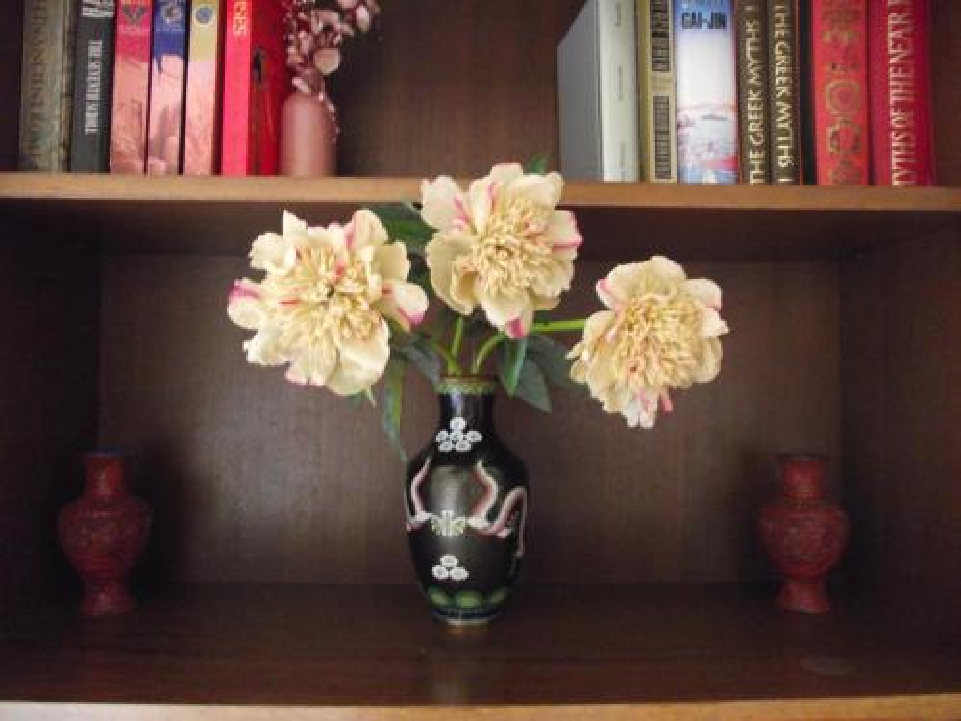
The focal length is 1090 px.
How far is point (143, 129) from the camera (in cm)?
91.4
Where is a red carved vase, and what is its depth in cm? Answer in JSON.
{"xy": [104, 533], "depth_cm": 95.3}
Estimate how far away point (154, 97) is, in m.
0.92
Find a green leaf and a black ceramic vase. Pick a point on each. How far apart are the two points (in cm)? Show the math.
Green leaf: pixel (394, 402), depth ≈ 87.7 cm
Black ceramic vase: pixel (466, 508), depth ≈ 89.9 cm
Gap across the image ≈ 10.5 cm
Depth gap = 89.9 - 87.7 = 2.2 cm
Total distance = √(gap across the image² + depth gap²) = √(10.5² + 2.2²) = 10.7 cm
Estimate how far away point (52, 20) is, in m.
0.92
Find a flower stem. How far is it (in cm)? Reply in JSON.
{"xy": [533, 329], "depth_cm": 86.9}
